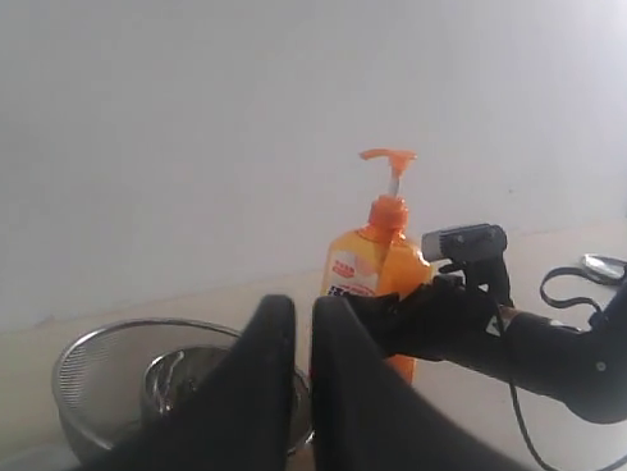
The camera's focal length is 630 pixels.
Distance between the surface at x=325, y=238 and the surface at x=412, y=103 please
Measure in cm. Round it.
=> I'd say 28 centimeters.
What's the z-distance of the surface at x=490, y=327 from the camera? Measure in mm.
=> Approximately 493 millimeters.
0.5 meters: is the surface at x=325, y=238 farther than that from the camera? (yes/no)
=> yes
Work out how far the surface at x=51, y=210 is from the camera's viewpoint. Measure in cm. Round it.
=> Somewhere near 70 centimeters.
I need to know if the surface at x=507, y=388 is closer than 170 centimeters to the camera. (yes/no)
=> yes
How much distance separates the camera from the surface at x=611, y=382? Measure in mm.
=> Its depth is about 428 millimeters.
